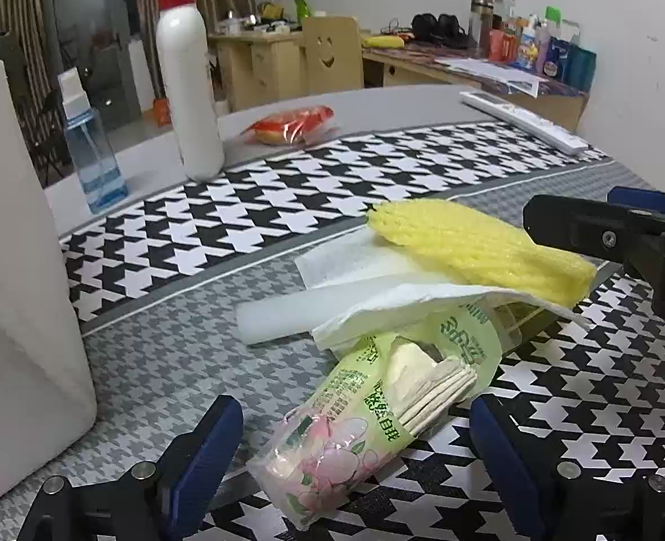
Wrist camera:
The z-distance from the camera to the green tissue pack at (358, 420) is 90 mm.
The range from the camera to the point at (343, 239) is 190 mm.
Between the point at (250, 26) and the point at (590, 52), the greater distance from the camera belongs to the point at (250, 26).
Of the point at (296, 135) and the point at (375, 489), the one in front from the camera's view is the point at (375, 489).
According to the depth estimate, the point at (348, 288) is 161 mm from the camera.
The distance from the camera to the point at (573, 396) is 123 mm.
